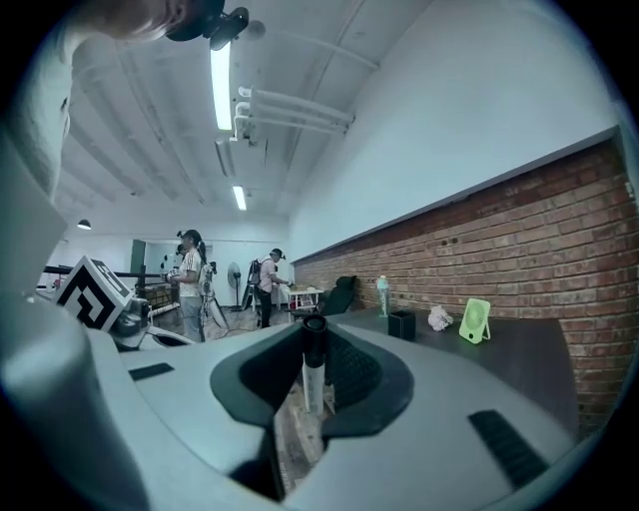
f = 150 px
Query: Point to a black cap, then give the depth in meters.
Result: (x=314, y=364), 0.10 metres
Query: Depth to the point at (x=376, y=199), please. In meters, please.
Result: 1.23 metres
